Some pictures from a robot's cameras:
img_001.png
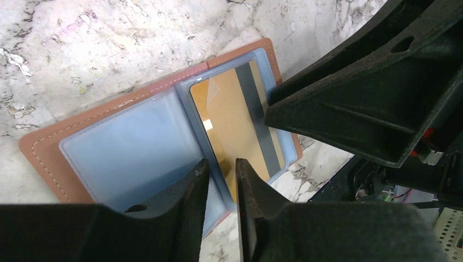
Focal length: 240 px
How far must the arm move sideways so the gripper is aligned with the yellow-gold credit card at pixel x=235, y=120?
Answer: Right: 9 millimetres.
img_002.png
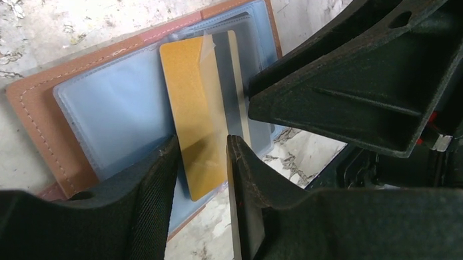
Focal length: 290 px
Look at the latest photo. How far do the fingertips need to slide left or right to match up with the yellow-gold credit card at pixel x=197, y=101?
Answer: Left: 2 millimetres.
